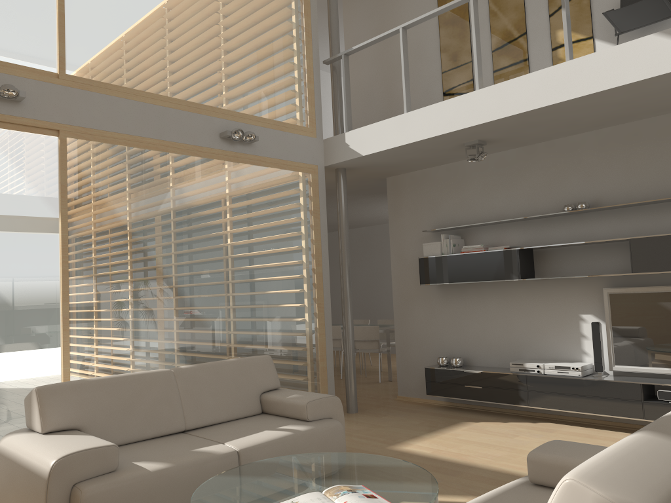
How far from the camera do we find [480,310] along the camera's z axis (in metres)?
6.20

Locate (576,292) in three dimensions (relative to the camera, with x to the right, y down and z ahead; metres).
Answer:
(2.27, 0.39, 5.47)

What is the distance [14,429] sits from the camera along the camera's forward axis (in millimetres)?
4061

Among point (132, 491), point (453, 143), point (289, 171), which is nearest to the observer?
point (132, 491)

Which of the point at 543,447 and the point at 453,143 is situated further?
the point at 453,143

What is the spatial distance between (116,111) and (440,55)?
3682 millimetres

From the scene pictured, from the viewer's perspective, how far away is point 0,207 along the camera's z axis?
13.5ft

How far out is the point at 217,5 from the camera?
18.2 feet

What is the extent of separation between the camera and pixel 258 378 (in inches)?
175

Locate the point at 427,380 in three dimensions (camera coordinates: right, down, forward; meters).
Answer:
(1.00, 1.41, 6.32)

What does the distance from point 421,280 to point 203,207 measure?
253cm

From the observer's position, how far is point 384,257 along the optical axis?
12175 millimetres

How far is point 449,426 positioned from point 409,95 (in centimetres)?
321

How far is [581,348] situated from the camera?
5.43 meters

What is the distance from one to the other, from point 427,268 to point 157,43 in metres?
3.48

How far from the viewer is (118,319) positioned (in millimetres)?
4619

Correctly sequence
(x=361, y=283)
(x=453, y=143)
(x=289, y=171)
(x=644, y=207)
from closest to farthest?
(x=644, y=207)
(x=453, y=143)
(x=289, y=171)
(x=361, y=283)

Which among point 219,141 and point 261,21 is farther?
point 261,21

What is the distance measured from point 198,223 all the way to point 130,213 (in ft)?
2.09

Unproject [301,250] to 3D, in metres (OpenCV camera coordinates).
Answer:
(-0.36, -0.01, 6.03)

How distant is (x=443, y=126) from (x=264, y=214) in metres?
1.91

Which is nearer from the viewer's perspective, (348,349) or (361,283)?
(348,349)

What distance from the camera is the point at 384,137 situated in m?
5.75
